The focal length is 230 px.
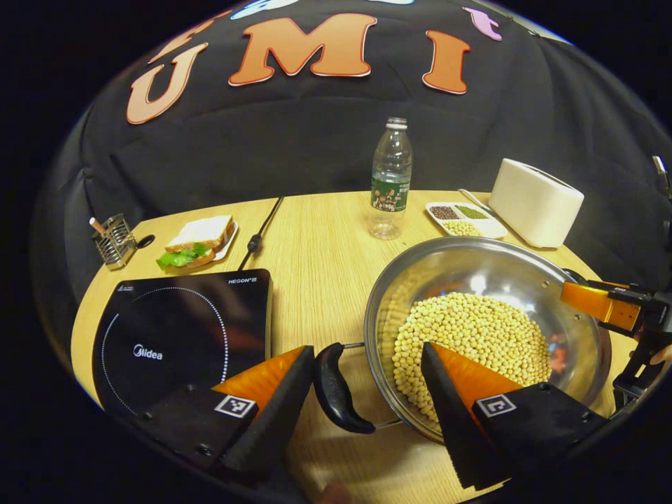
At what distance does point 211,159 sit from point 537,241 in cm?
75.8

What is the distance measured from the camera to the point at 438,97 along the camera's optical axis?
1.329 ft

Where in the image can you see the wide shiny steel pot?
(486, 280)

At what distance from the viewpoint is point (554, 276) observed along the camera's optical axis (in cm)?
17.7

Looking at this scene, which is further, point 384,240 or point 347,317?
point 384,240

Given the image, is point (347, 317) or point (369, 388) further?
point (347, 317)

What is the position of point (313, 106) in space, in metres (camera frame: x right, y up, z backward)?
(-0.065, 0.373, -0.407)

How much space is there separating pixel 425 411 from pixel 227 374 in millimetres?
162

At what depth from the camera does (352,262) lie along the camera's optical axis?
12.82 inches

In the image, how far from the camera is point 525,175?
0.315 m

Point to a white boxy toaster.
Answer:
(534, 203)

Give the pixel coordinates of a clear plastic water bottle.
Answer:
[390, 178]

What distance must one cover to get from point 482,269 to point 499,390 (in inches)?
8.44

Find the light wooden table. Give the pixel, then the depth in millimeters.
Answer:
[320, 245], 364 millimeters

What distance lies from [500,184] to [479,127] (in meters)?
0.251

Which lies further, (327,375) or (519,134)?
(519,134)

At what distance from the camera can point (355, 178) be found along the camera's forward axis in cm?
56.3

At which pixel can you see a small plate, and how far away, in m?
(225,248), 0.355 m

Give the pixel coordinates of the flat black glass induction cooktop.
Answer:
(180, 332)

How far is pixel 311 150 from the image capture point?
48.7cm

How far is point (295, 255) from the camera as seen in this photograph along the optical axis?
0.344 metres

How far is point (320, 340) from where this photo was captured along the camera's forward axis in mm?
220

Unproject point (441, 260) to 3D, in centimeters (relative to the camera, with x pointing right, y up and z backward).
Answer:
(12.0, -1.0, -23.5)
